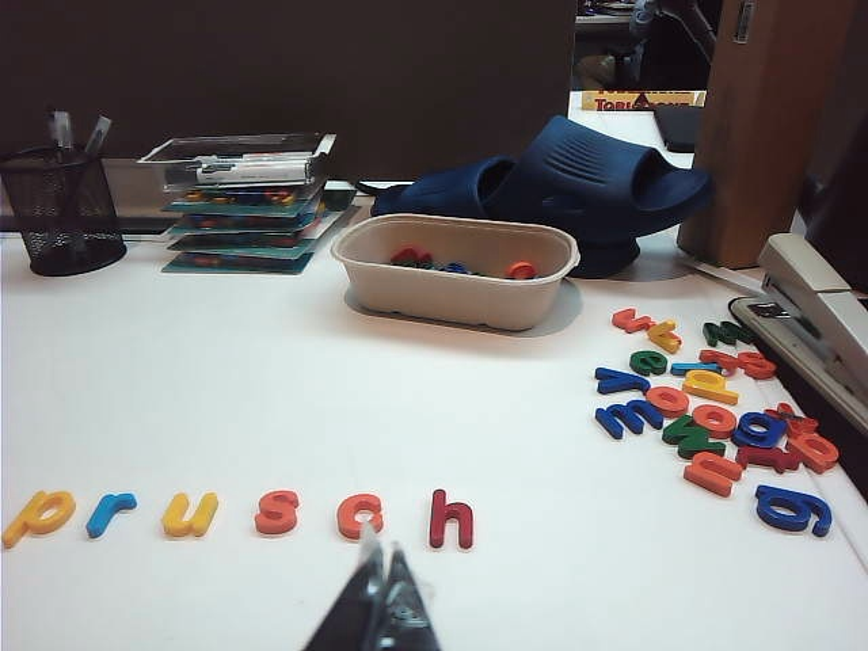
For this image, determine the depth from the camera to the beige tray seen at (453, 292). It's 44.4cm away.
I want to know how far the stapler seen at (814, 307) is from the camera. Around 39.2cm.
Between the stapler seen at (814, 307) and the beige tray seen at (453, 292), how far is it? Around 23.3cm.
